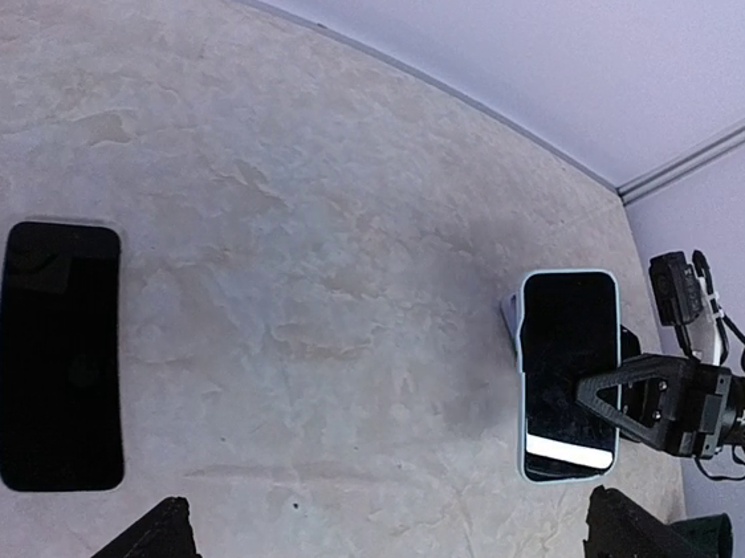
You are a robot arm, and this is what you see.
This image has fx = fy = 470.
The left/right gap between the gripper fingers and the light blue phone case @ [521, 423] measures 9.3 cm right.
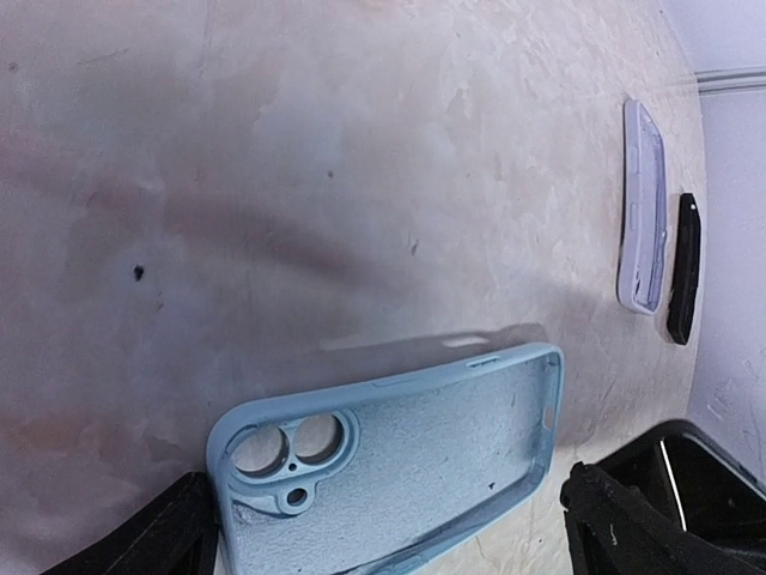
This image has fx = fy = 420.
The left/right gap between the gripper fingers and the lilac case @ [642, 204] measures 18.4 cm right.
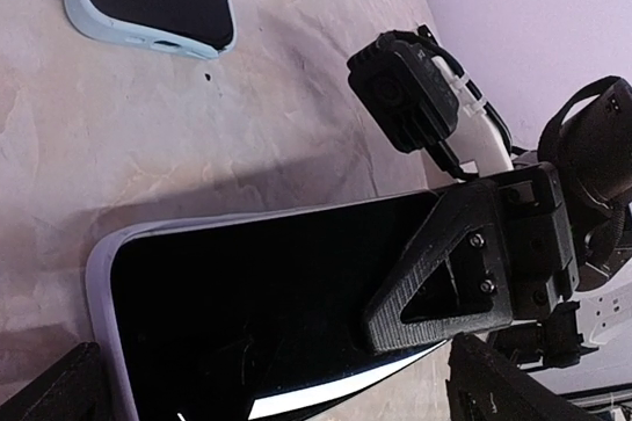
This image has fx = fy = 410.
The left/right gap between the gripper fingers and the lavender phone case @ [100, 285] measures 4.5 cm left.
